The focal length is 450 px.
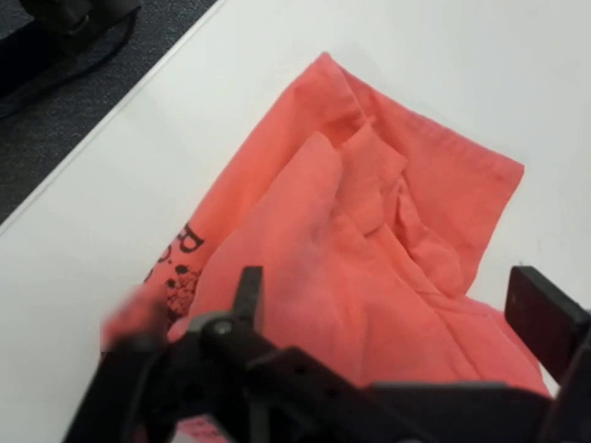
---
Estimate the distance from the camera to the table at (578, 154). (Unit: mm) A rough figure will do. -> roughly 350 mm
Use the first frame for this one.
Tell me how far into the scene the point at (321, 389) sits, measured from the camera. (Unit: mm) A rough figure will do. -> roughly 86 mm
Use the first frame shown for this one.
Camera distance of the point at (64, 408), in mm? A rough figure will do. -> roughly 238 mm
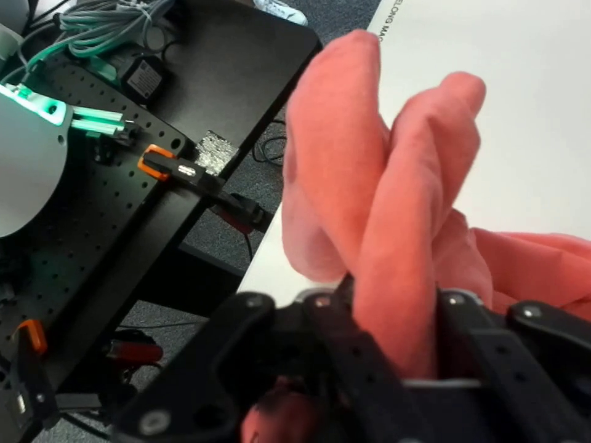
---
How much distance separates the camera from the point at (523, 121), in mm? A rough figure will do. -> roughly 332 mm
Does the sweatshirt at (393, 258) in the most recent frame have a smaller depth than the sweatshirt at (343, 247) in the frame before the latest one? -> yes
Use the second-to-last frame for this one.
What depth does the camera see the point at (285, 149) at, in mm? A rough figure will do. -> roughly 248 mm
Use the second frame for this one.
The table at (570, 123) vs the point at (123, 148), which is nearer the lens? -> the table at (570, 123)
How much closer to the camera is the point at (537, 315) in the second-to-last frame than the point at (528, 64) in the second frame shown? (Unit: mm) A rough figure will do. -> 205 mm
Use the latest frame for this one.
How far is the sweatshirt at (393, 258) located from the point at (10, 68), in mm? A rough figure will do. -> roughly 635 mm
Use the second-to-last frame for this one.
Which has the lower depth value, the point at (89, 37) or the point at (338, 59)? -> the point at (338, 59)
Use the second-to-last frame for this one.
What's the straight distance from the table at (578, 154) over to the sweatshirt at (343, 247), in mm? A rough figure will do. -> roughly 224 mm
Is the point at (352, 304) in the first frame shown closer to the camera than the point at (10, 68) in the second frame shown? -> yes
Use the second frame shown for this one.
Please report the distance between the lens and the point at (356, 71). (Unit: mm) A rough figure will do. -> roughly 152 mm
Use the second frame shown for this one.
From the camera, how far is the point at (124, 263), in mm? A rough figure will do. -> roughly 439 mm
